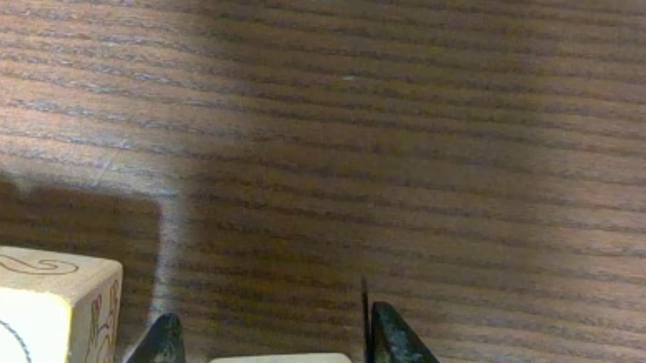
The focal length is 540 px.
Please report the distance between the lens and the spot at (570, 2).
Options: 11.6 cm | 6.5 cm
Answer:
11.6 cm
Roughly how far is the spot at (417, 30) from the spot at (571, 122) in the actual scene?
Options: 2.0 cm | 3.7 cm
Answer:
3.7 cm
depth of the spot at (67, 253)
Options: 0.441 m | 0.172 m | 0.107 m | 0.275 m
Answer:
0.107 m
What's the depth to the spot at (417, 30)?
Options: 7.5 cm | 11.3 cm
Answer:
11.3 cm
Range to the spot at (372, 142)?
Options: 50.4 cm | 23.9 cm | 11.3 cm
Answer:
11.3 cm
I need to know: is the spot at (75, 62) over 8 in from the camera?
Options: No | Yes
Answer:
No
